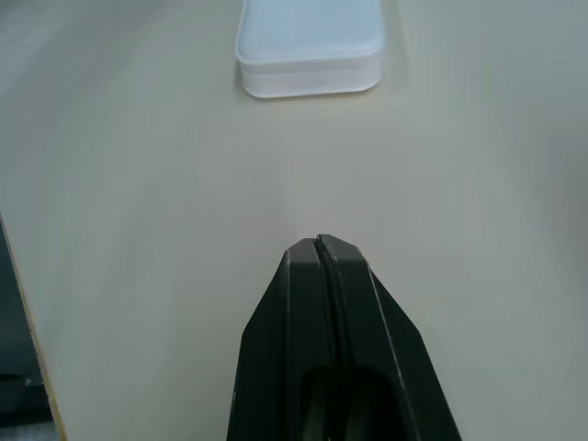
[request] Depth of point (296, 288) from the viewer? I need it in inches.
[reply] 2.6 inches
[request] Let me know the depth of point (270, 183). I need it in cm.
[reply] 15.3 centimetres
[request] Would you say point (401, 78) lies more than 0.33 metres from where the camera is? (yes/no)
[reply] no
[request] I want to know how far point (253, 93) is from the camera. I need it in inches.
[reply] 7.2 inches
